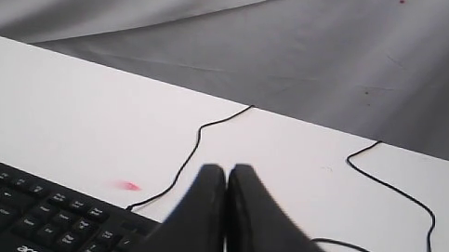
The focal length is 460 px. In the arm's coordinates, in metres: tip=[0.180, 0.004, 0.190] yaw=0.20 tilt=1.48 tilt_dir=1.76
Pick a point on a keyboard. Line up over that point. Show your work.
Keyboard: at (13, 237)
Where the gripper would land: below the picture
Gap right in the picture: about -0.132 m
Gap up in the picture: about 0.187 m
Picture right, in the arm's axes = (cos(yaw), sin(yaw)) = (cos(0.20), sin(0.20)) = (0.980, 0.199)
Picture up, in the arm's axes = (-sin(yaw), cos(yaw)) = (-0.199, 0.980)
Move = gap right * picture right + gap up * picture up = -0.132 * (0.980, 0.199) + 0.187 * (-0.199, 0.980) = (-0.167, 0.157) m
New position = tip + move = (0.180, 0.004) + (-0.167, 0.157) = (0.013, 0.161) m
Length of the move = sqrt((-0.167)^2 + 0.157^2) = 0.229 m
Already lined up (within 0.02 m)? 0.229 >= 0.02, so no
